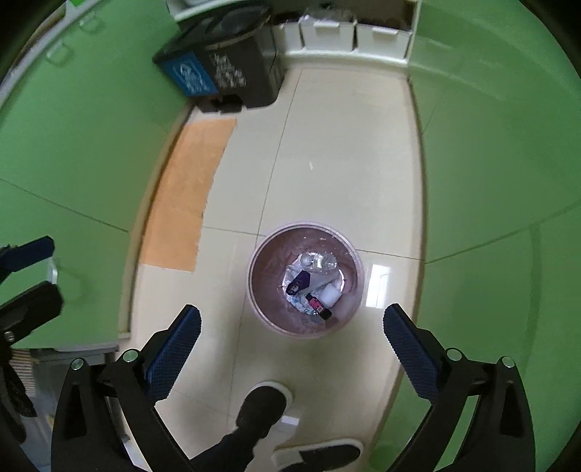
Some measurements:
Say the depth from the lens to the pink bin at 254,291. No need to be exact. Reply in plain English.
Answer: Somewhere near 408 millimetres.
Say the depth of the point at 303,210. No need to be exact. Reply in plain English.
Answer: Somewhere near 631 millimetres.
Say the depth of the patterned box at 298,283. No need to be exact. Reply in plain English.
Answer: Somewhere near 536 millimetres.
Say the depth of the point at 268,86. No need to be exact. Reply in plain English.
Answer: Somewhere near 648 millimetres.
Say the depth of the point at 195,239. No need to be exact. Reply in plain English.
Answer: Somewhere near 675 millimetres.
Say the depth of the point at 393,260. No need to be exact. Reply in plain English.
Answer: Somewhere near 562 millimetres.
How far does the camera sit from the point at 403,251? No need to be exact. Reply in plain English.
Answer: Roughly 561 millimetres from the viewpoint.
